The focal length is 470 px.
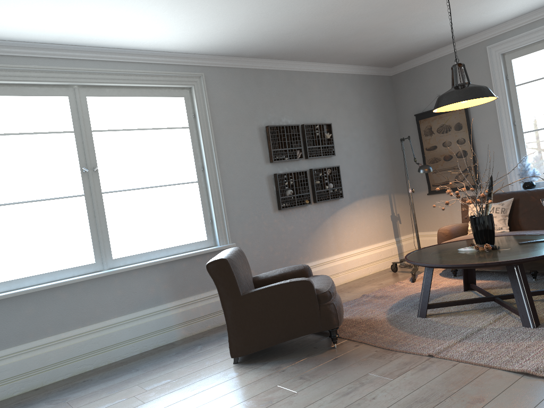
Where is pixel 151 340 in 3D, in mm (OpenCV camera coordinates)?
(-1086, 1258, 4253)

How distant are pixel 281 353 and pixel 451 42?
4.46m

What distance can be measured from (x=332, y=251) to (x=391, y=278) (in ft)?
2.50

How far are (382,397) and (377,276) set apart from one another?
3403 millimetres

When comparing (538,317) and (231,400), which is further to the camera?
(538,317)

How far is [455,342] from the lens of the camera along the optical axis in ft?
10.3

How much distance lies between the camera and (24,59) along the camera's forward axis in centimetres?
388

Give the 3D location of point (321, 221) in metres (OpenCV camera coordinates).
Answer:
(0.60, 0.25, 5.71)

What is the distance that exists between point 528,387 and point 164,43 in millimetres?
3848

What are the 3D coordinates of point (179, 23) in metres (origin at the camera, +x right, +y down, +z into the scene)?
(-0.77, -1.49, 3.94)

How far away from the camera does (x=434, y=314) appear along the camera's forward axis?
3882mm

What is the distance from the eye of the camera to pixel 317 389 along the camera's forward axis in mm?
2800

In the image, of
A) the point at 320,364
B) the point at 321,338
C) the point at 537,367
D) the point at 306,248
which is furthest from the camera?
the point at 306,248

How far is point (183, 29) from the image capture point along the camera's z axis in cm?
409

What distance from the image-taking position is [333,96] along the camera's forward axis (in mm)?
6049

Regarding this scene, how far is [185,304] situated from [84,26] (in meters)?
2.57

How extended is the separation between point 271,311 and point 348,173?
121 inches

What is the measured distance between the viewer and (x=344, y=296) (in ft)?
16.7

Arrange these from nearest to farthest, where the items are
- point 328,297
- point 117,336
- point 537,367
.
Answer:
1. point 537,367
2. point 328,297
3. point 117,336

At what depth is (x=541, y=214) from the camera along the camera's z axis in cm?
483

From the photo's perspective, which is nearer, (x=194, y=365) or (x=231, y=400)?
(x=231, y=400)

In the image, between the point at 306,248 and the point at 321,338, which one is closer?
the point at 321,338

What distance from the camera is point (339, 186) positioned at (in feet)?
19.2
